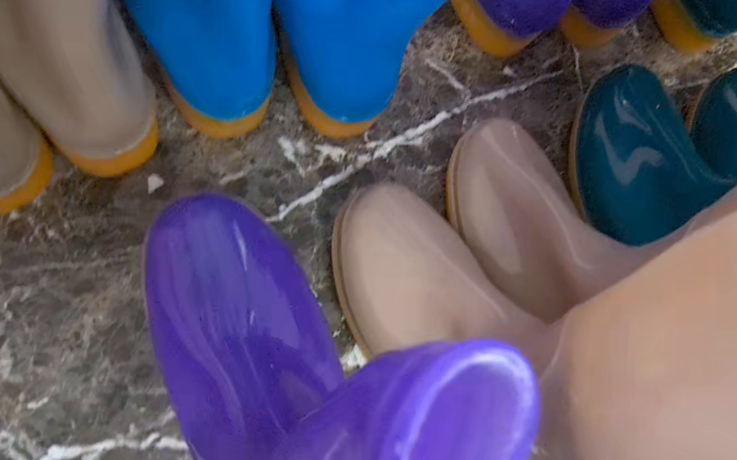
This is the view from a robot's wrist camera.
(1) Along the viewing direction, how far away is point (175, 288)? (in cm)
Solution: 27.4 centimeters
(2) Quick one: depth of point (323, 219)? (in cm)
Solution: 37.0 centimeters
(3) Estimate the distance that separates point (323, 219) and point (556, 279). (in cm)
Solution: 15.3 centimeters
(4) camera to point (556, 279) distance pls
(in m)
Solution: 0.321 meters
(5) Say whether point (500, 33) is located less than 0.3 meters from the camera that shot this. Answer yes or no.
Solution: no
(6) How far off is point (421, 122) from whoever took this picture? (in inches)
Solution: 16.0 inches
